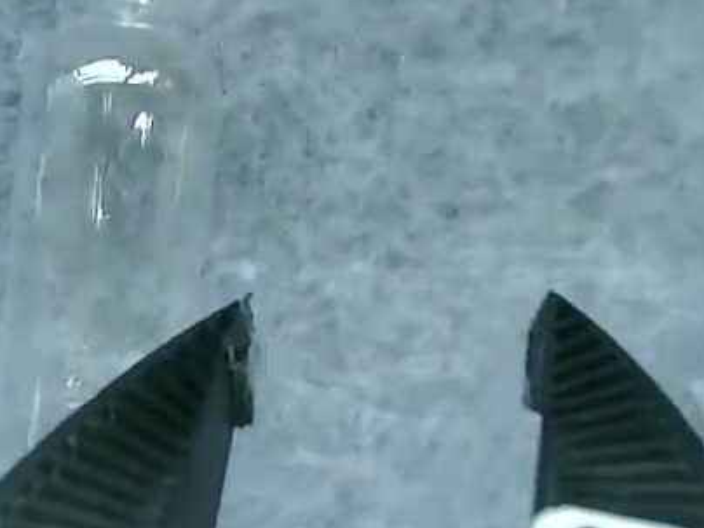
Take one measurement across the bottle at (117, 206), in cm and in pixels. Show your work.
Physical size ~ 4.9 cm
Edges: (14, 197), (210, 215)
Size in pixels = sqrt((210 - 14)**2 + (215 - 197)**2) = 197 px
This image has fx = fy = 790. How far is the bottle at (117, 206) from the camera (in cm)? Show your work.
Depth = focal length * physical size / size in pixels = 790 * 4.9 / 197 = 19.6 cm
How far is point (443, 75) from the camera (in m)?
0.173
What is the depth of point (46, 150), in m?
0.190
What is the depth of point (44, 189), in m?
0.192
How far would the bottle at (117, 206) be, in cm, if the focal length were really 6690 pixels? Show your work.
Depth = focal length * physical size / size in pixels = 6690 * 4.9 / 197 = 166.4 cm
